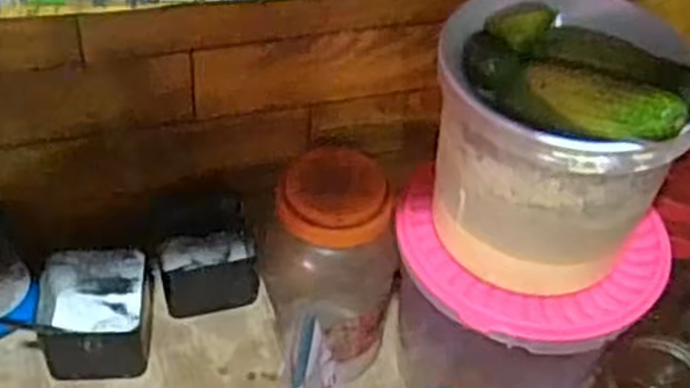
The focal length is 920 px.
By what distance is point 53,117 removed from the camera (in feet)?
2.203

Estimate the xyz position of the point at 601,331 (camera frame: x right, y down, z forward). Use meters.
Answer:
(0.185, 0.099, 0.667)

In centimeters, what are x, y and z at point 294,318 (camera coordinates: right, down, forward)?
(-4.1, 10.1, 74.4)

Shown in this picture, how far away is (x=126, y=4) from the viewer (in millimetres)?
310

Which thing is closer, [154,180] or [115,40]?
[115,40]

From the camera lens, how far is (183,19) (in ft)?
2.132

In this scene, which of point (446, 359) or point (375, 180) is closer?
point (375, 180)

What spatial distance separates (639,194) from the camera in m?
0.615

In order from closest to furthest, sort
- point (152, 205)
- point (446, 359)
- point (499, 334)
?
1. point (499, 334)
2. point (152, 205)
3. point (446, 359)

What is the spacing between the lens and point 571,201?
602 millimetres

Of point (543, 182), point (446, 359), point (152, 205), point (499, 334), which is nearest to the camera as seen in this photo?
point (543, 182)

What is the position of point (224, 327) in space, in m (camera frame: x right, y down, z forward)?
(-0.094, 0.104, 0.716)

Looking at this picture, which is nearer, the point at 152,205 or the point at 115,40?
the point at 115,40

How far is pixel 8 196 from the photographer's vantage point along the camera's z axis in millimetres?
699

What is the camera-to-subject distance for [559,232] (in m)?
0.625

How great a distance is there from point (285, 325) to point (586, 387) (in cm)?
28.9

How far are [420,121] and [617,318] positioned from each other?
22.9cm

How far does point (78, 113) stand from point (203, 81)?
9.5 centimetres

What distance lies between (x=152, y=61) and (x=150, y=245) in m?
0.168

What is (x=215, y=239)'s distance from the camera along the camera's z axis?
2.510ft

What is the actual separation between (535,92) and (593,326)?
0.183m

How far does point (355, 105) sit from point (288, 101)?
0.059m

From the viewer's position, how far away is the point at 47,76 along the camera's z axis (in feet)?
2.108
